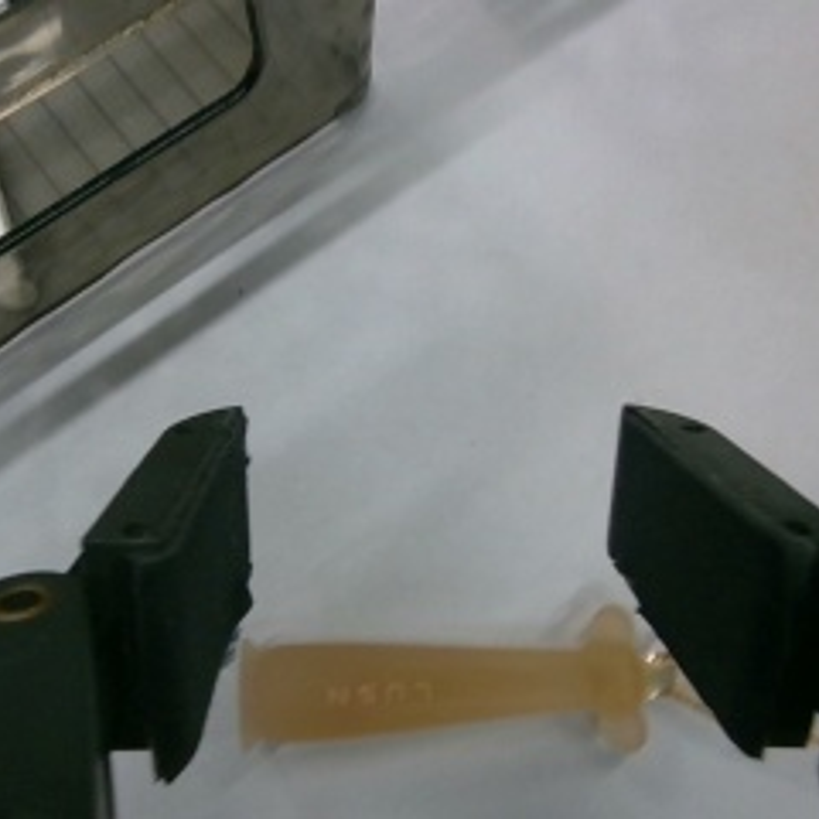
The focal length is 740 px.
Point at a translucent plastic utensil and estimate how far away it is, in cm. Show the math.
Position in the image: (322, 691)
Edges: (244, 673), (674, 681)
Size in pixels = √((674 - 244)² + (681 - 673)²) = 430 px
Real size ≈ 8.8 cm
Distance = focal length · real size / size in pixels = 740 · 8.8 / 430 = 15.1 cm
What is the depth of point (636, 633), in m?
0.155
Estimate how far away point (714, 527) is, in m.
0.079
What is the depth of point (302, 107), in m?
0.170
